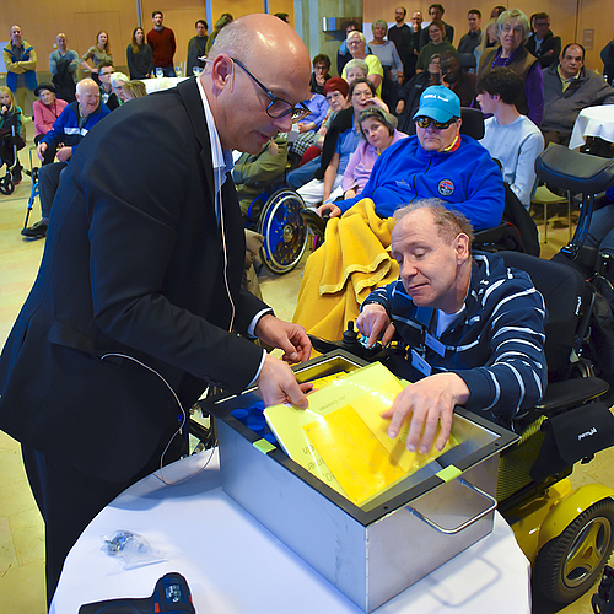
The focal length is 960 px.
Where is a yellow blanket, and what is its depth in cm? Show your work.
Position in the image: (345, 270)
Endpoints: (311, 333), (373, 204)
Size in the image = √((373 − 311)² + (333 − 204)²) = 143 px
True size ≈ 47.0 cm
Depth = focal length × true size / size in the image = 960 × 47.0 / 143 = 315.5 cm
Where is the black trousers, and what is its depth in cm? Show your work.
Position in the image: (79, 497)
Endpoints: (44, 524), (174, 421)
Size in the image = √((174 − 44)² + (524 − 421)²) = 166 px
True size ≈ 33.8 cm
Depth = focal length × true size / size in the image = 960 × 33.8 / 166 = 195.5 cm
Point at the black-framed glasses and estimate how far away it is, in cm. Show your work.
Position in the image: (276, 102)
Endpoints: (231, 59), (300, 119)
Size in the image = √((300 − 231)² + (119 − 59)²) = 91 px
True size ≈ 17.1 cm
Depth = focal length × true size / size in the image = 960 × 17.1 / 91 = 180.4 cm
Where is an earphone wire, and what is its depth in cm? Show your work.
Position in the image: (176, 432)
Endpoints: (127, 354), (193, 477)
Size in the image = √((193 − 127)² + (477 − 354)²) = 140 px
True size ≈ 29.2 cm
Depth = focal length × true size / size in the image = 960 × 29.2 / 140 = 200.2 cm
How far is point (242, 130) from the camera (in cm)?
182.0
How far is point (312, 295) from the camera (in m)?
3.16
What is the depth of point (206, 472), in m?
1.92
